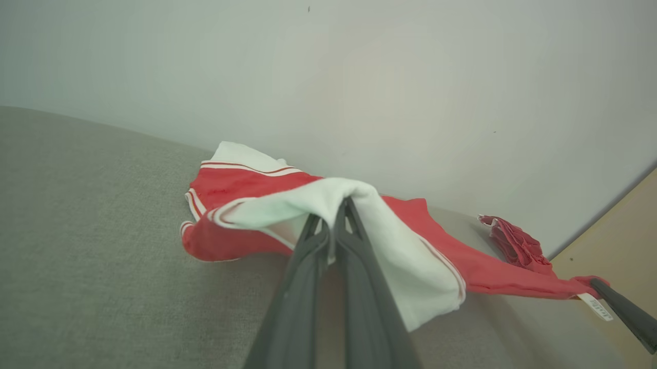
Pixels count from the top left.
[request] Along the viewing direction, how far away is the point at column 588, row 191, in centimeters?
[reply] Somewhere near 94.4 cm.
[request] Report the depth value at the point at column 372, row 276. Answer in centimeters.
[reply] That's 6.9 cm.
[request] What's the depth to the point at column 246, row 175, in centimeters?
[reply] About 35.8 cm from the camera.
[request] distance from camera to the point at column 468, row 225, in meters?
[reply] Estimated at 0.572 m.
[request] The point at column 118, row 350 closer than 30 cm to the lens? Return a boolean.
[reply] True
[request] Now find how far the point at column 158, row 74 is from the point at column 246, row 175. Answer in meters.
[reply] Roughly 0.279 m in a straight line.
